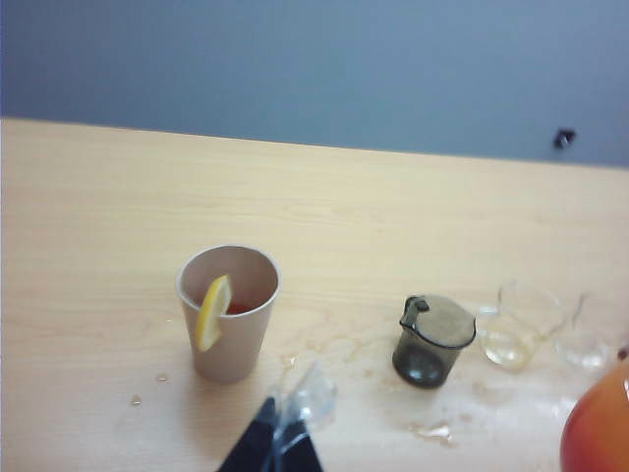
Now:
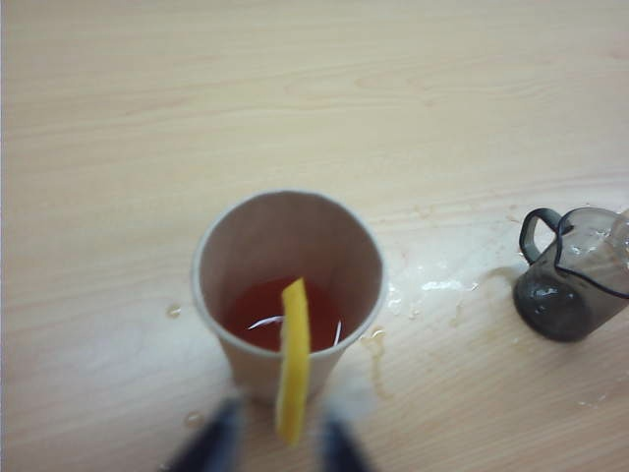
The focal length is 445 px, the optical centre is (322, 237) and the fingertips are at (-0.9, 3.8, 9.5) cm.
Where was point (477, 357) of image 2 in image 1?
[354, 383]
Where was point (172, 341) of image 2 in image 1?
[163, 335]
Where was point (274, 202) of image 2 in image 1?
[234, 251]
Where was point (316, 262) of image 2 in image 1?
[252, 289]
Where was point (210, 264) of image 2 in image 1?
[190, 276]
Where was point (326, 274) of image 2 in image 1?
[256, 296]
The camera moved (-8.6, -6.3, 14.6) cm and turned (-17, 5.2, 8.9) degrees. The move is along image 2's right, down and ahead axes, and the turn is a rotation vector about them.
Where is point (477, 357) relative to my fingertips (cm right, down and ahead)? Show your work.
In image 1: (354, 383)
Lens distortion: small
Corrected for the turn = (354, 383) rotated by (17, -5.2, -8.9) degrees = (324, 243)
Parallax in x = 324 − 477 = -153 px
Pixels from centre = 324 − 322 = 2 px
Depth = (focal length × move right − pixels from centre × move ahead) / parallax = (445 × (-8.6) − 2 × 14.6) / (-153) = (-3827 − 29.2) / (-153) = -3856.2 / (-153) = 25.2 cm
Right of the camera = (x − centre x) × depth / focal length = (477 − 322) × 25.2 / 445 = 8.8 cm
Down from the camera = (y − centre y) × depth / focal length = (357 − 237) × 25.2 / 445 = 6.8 cm
From the fingertips = (right, down, depth) − fingertips = (8.8, 6.8, 25.2) − (-0.9, 3.8, 9.5) = (9.7, 3.0, 15.7) cm
Between the fingers? no
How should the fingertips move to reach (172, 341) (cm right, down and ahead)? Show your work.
In image 1: (163, 335)
Lens distortion: small
Corrected for the turn = (163, 335) rotated by (17, -5.2, -8.9) degrees = (128, 230)
Parallax in y = 230 − 341 = -111 px
Pixels from centre = 230 − 237 = -7 px
Depth = (focal length × move down − pixels from centre × move ahead) / parallax = (445 × (-6.3) − (-7) × 14.6) / (-111) = (-2803.5 − (-102.2)) / (-111) = -2701.3 / (-111) = 24.3 cm
Right of the camera = (x − centre x) × depth / focal length = (172 − 322) × 24.3 / 445 = -8.2 cm
Down from the camera = (y − centre y) × depth / focal length = (341 − 237) × 24.3 / 445 = 5.7 cm
From the fingertips = (right, down, depth) − fingertips = (-8.2, 5.7, 24.3) − (-0.9, 3.8, 9.5) = (-7.3, 1.9, 14.8) cm
Between the fingers? no
